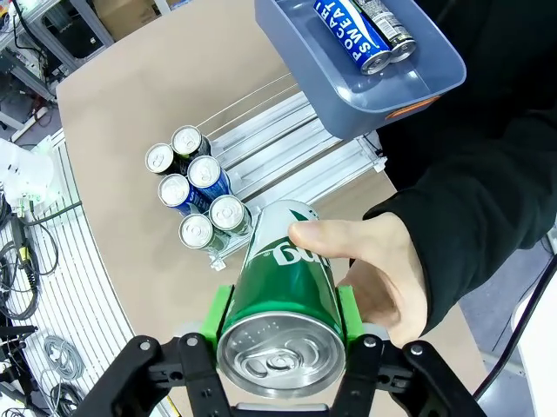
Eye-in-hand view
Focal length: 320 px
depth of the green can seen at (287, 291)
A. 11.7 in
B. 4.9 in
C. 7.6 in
B.
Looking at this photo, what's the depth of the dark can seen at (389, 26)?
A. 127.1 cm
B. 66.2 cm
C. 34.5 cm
C.
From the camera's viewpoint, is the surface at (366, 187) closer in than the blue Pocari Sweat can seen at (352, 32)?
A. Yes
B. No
B.
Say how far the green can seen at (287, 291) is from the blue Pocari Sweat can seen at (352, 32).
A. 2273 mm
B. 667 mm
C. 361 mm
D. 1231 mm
C.
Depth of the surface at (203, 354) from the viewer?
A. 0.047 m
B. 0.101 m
B.
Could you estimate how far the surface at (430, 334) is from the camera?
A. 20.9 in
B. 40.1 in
A.
